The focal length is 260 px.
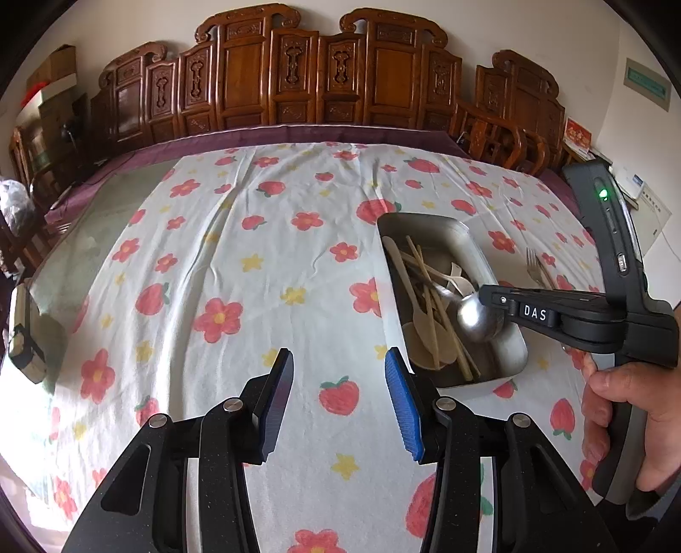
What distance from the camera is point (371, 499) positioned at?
15.9cm

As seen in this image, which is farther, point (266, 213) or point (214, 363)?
point (266, 213)

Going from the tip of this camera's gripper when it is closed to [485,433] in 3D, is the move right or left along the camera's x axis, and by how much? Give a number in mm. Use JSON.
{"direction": "right", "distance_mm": 47}

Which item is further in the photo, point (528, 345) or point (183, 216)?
point (183, 216)

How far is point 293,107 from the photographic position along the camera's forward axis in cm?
98.6

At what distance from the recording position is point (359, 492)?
162 millimetres

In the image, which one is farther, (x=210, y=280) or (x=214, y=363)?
(x=210, y=280)

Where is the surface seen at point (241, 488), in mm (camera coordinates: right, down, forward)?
(-24, 49, 47)

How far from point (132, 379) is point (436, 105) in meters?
1.44

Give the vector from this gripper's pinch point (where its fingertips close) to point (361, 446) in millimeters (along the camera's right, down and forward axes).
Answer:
(18, 94, 58)

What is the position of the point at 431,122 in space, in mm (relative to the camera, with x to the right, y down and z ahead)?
(448, -822, 1045)

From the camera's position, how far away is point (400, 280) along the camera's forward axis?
0.28m

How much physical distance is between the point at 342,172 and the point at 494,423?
482mm

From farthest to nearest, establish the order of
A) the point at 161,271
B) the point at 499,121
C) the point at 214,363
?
the point at 499,121 > the point at 161,271 > the point at 214,363

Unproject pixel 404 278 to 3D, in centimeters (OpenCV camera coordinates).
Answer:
(6.6, -1.1, 26.7)

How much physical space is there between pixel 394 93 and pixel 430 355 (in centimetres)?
123.9

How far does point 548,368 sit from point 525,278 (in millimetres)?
146

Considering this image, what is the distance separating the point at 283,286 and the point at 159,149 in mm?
1206

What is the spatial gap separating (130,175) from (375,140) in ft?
2.82

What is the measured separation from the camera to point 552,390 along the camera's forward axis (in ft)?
0.70

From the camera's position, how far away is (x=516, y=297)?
0.459ft

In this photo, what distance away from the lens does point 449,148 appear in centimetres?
92.6

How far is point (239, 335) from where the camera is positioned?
0.25 meters

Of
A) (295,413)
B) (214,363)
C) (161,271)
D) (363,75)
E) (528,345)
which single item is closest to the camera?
(295,413)

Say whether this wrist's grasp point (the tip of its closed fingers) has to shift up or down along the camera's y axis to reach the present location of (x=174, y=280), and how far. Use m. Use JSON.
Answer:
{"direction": "up", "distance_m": 0.046}

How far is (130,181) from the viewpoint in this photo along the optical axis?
0.47 meters

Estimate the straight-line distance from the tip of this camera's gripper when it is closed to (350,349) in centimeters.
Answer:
11.7
